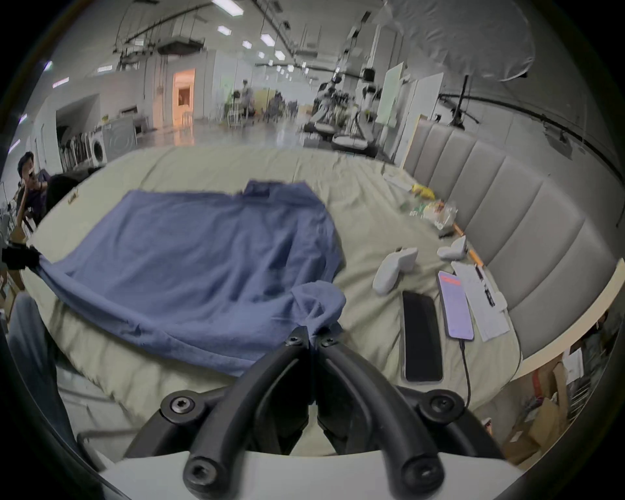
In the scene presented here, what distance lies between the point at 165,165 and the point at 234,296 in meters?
0.708

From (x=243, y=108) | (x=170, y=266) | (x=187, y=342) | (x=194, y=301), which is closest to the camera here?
(x=187, y=342)

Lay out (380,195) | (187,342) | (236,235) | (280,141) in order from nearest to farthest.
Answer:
(187,342) < (236,235) < (380,195) < (280,141)

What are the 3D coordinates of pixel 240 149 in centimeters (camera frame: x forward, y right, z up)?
(72.9, -33.3, 46.4)

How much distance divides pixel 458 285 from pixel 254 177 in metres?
0.623

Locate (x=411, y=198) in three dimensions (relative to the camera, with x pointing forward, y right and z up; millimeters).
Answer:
(596, 360, 191)

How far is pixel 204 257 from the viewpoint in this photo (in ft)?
0.934

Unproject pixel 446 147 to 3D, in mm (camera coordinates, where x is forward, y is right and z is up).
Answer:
(623, 620, 475)

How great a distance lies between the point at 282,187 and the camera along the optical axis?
1.455 feet

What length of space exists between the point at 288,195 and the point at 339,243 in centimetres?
17.9

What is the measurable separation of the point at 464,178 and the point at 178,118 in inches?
305.10

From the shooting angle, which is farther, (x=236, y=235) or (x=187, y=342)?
(x=236, y=235)

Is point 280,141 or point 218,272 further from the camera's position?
point 280,141

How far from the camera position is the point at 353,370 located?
0.204 feet

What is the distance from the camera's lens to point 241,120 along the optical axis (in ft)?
13.971

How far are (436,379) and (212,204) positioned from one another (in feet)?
1.815

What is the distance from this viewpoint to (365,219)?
442 millimetres

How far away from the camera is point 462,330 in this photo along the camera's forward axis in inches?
9.72

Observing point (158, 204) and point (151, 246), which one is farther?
point (158, 204)

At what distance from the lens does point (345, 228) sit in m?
0.404

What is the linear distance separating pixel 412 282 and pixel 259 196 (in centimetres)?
39.3

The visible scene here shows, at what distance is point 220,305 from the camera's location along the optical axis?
9.10 inches

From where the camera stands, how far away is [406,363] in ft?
0.665
